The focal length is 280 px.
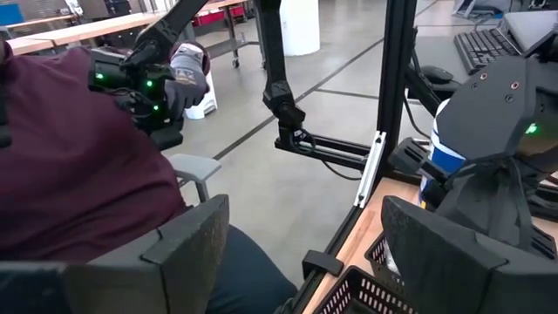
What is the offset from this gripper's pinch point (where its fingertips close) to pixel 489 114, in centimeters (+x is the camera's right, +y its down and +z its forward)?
(13.8, -4.9, 8.9)

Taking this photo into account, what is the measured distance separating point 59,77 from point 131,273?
0.763 metres

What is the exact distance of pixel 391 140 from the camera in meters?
0.551

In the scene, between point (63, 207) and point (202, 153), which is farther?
point (202, 153)

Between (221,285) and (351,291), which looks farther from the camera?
(221,285)

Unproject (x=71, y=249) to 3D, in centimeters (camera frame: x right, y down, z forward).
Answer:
(-44.6, 19.7, 60.0)

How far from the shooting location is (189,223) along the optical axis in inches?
3.07

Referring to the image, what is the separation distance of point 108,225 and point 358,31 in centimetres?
546.0

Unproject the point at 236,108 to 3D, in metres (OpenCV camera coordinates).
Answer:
(-0.462, -0.541, 3.093)

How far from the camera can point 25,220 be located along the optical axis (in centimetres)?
55.4

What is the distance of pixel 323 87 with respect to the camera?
3.301 meters

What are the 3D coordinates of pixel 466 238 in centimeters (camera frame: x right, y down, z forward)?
(4.7, 2.0, 7.1)

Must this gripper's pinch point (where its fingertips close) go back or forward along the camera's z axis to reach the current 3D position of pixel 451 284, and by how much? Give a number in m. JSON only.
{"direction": "back", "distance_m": 0.039}

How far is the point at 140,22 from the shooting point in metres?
2.503

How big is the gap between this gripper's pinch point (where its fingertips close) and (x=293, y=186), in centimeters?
182.0

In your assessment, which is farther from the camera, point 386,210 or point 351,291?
point 351,291

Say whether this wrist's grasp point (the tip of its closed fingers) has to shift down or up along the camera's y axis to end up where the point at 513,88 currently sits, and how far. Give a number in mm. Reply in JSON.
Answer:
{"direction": "up", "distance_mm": 65}

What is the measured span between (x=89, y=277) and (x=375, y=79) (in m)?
3.594

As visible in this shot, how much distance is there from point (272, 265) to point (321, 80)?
310.8 centimetres

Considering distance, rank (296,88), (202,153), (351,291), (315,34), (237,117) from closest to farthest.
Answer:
(351,291) < (202,153) < (237,117) < (296,88) < (315,34)

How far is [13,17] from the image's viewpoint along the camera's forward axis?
353.5 centimetres

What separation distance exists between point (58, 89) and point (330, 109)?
2.431m

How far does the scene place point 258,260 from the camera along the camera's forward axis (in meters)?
0.688

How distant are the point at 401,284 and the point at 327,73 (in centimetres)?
355.5

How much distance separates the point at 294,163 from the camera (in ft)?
6.988

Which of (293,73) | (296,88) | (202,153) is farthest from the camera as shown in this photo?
(293,73)

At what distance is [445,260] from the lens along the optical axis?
0.072m
